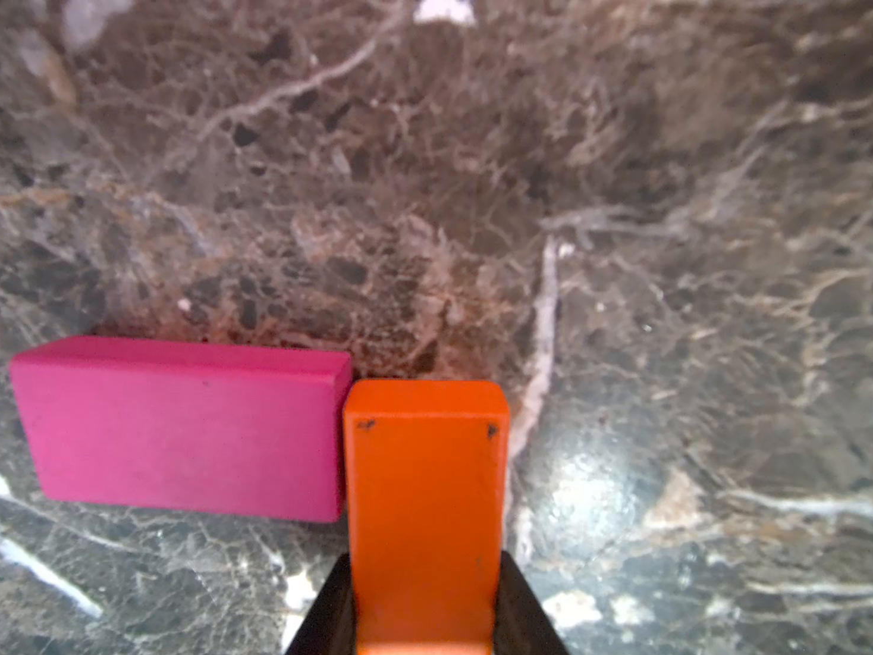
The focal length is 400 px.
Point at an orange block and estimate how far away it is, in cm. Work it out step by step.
Position in the image: (426, 432)
Edge pixels: (350, 530), (501, 532)
Size in pixels = √((501 − 350)² + (532 − 530)²) = 151 px
True size ≈ 2.8 cm
Depth = focal length × true size ÷ size in pixels = 400 × 2.8 ÷ 151 = 7.4 cm
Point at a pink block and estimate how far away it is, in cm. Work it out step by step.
Position in the image: (156, 425)
Edge pixels: (21, 416), (338, 437)
Size in pixels = √((338 − 21)² + (437 − 416)²) = 318 px
True size ≈ 6.0 cm
Depth = focal length × true size ÷ size in pixels = 400 × 6.0 ÷ 318 = 7.5 cm
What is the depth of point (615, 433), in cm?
8.4
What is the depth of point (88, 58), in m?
0.071
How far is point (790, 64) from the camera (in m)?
0.065
